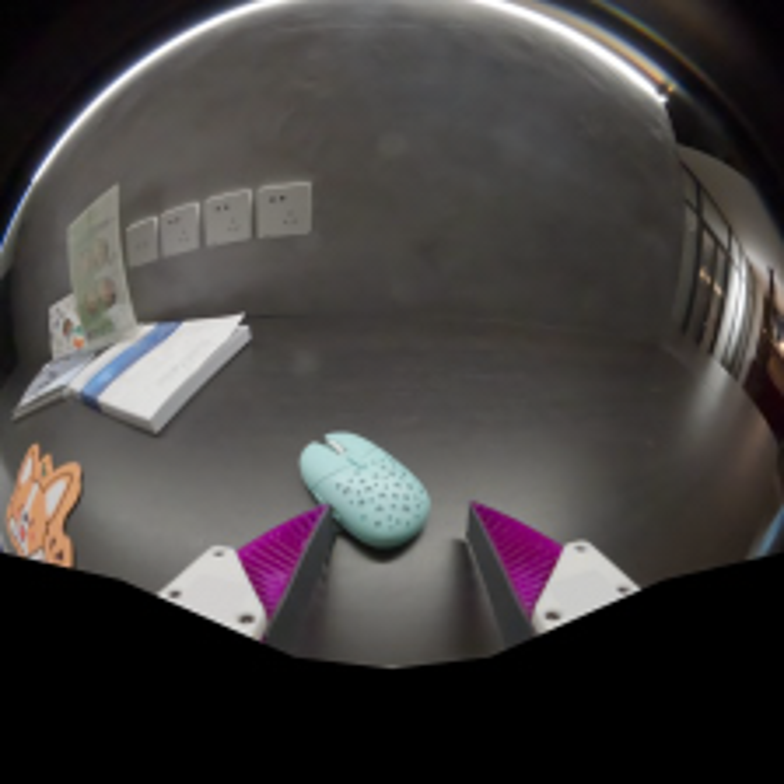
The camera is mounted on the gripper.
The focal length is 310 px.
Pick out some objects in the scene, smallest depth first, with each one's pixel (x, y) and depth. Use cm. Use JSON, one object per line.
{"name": "mint green computer mouse", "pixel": [365, 488], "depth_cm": 17.8}
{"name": "white paper stack", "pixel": [145, 379], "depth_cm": 28.4}
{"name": "white wall socket", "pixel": [180, 229], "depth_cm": 37.7}
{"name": "white wall socket", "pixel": [225, 218], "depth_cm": 38.7}
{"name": "white wall socket", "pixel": [281, 211], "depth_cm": 40.0}

